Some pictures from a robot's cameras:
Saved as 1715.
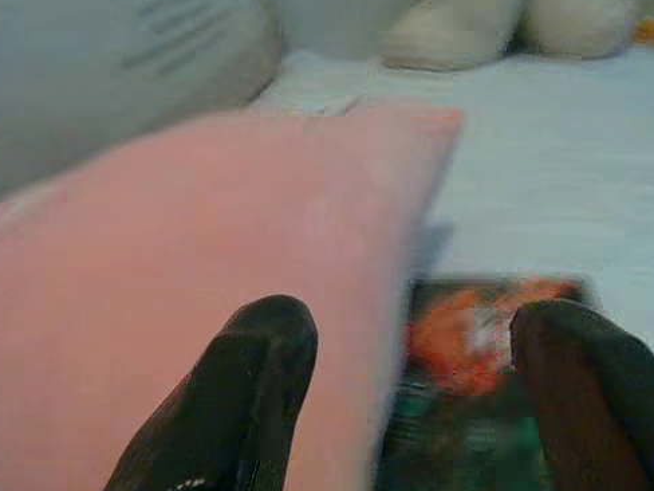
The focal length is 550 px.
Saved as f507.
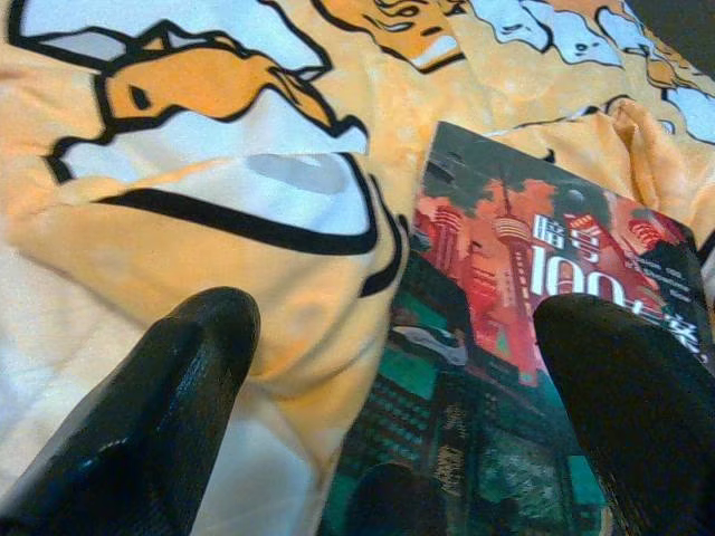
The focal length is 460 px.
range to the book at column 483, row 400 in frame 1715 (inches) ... 11
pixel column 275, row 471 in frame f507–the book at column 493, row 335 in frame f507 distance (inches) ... 3
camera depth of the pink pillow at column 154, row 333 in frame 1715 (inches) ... 7
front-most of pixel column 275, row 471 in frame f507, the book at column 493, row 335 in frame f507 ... pixel column 275, row 471 in frame f507
